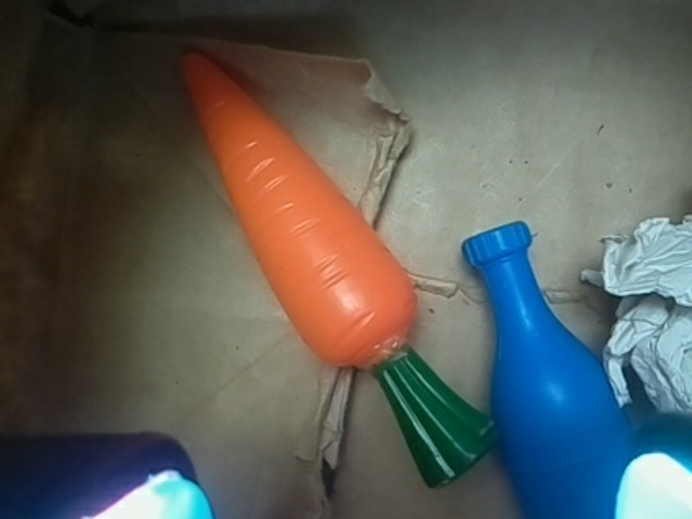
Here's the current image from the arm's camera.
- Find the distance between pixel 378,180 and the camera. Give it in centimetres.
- About 14.4 centimetres
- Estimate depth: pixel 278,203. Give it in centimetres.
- About 13.0 centimetres
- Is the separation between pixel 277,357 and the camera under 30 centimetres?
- Yep
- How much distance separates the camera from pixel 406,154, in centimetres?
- About 14.9 centimetres
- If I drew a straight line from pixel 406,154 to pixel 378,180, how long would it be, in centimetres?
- About 1.2 centimetres
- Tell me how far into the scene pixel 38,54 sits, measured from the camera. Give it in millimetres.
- About 139 millimetres
